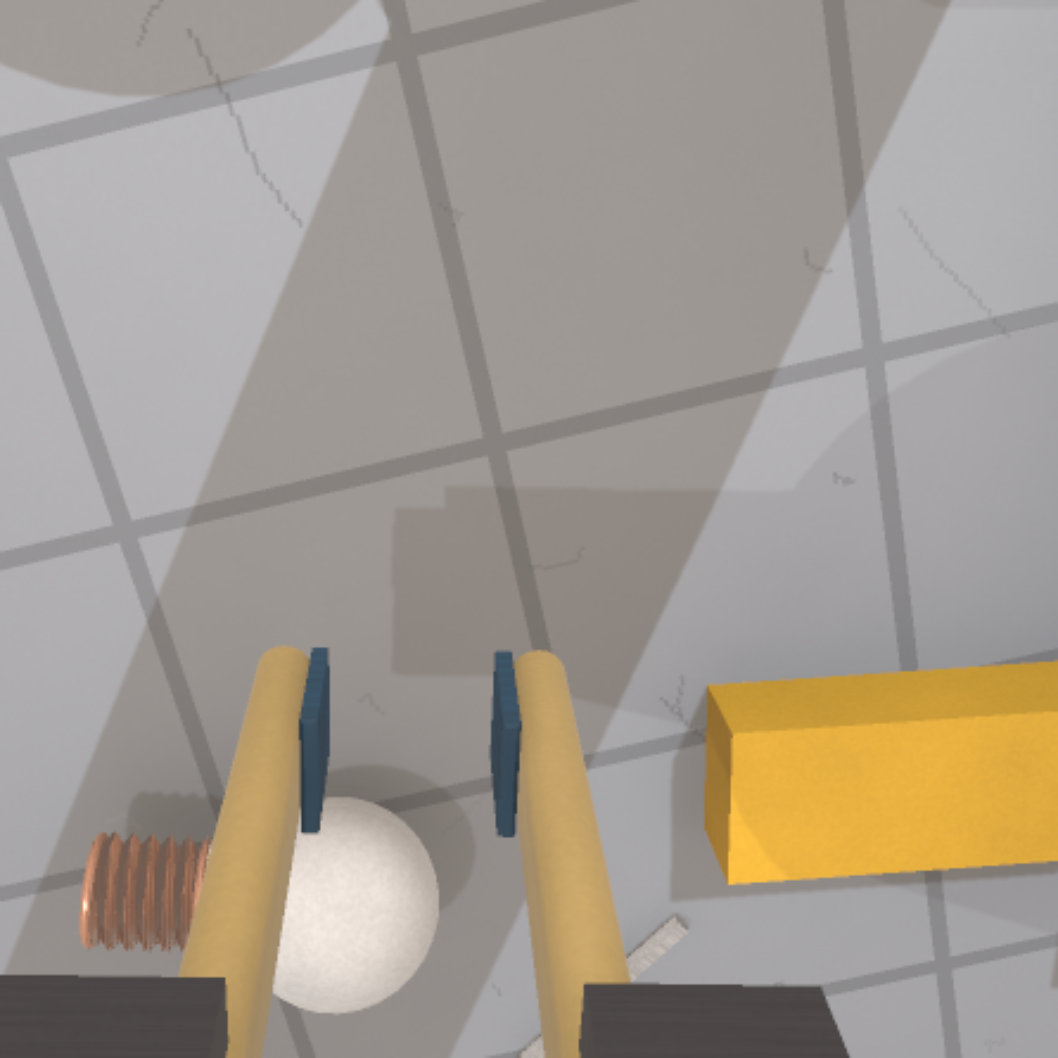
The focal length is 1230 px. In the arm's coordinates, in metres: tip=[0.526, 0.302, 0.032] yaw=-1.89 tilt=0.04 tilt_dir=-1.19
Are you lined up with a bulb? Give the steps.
Bulb: at (333, 907)
Going straight down, the gripper lands at: (403, 549)
Offset right in the image ~ -0.010 m
Offset up in the image ~ -0.041 m
Image right, in the arm's axes = (cos(yaw), sin(yaw)) = (cos(-1.89), sin(-1.89)) = (-0.314, -0.949)
Image up, in the arm's axes = (-sin(yaw), cos(yaw)) = (0.949, -0.314)
Move = offset right * image right + offset up * image up = -0.010 * (-0.314, -0.949) + (-0.041) * (0.949, -0.314) = (-0.036, 0.022) m
New position = tip + move = (0.526, 0.302) + (-0.036, 0.022) = (0.490, 0.324) m
Length of the move = sqrt((-0.036)**2 + 0.022**2) = 0.042 m
Lined up (within 0.02 m)? 0.042 >= 0.02, so no
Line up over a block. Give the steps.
Block: at (931, 769)
Going straight down, the gripper lands at: (403, 549)
Offset right in the image ~ 0.078 m
Offset up in the image ~ -0.028 m
Image right, in the arm's axes = (cos(yaw), sin(yaw)) = (cos(-1.89), sin(-1.89)) = (-0.314, -0.949)
Image up, in the arm's axes = (-sin(yaw), cos(yaw)) = (0.949, -0.314)
Move = offset right * image right + offset up * image up = 0.078 * (-0.314, -0.949) + (-0.028) * (0.949, -0.314) = (-0.051, -0.065) m
New position = tip + move = (0.526, 0.302) + (-0.051, -0.065) = (0.475, 0.237) m
Length of the move = sqrt((-0.051)**2 + (-0.065)**2) = 0.083 m
Lined up before the move (within 0.02 m)? 0.083 >= 0.02, so no
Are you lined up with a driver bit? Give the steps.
Driver bit: at (636, 961)
Going straight down, the gripper lands at: (403, 549)
Offset right in the image ~ 0.040 m
Offset up in the image ~ -0.072 m
Image right, in the arm's axes = (cos(yaw), sin(yaw)) = (cos(-1.89), sin(-1.89)) = (-0.314, -0.949)
Image up, in the arm's axes = (-sin(yaw), cos(yaw)) = (0.949, -0.314)
Move = offset right * image right + offset up * image up = 0.040 * (-0.314, -0.949) + (-0.072) * (0.949, -0.314) = (-0.081, -0.015) m
New position = tip + move = (0.526, 0.302) + (-0.081, -0.015) = (0.445, 0.287) m
Length of the move = sqrt((-0.081)**2 + (-0.015)**2) = 0.082 m
Lined up (within 0.02 m)? 0.082 >= 0.02, so no
